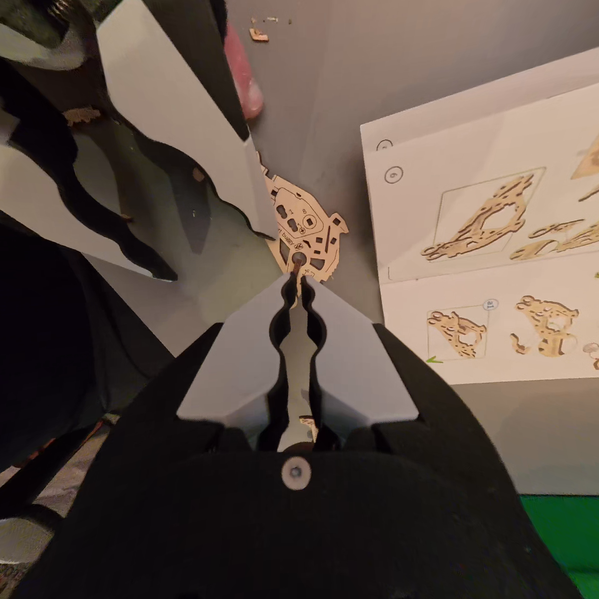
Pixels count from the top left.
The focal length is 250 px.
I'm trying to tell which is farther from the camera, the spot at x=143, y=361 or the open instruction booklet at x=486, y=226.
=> The farther one is the spot at x=143, y=361.
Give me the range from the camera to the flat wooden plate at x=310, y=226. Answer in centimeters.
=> Roughly 14.9 centimeters from the viewpoint.
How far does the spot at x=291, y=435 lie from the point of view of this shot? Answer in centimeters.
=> About 25.0 centimeters from the camera.
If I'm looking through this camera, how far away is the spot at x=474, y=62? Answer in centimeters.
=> I'd say 10.7 centimeters.
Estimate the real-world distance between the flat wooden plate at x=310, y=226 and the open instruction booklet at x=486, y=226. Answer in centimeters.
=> My estimate is 8.6 centimeters.
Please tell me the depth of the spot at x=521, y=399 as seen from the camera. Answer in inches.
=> The spot at x=521, y=399 sits about 7.1 inches away.
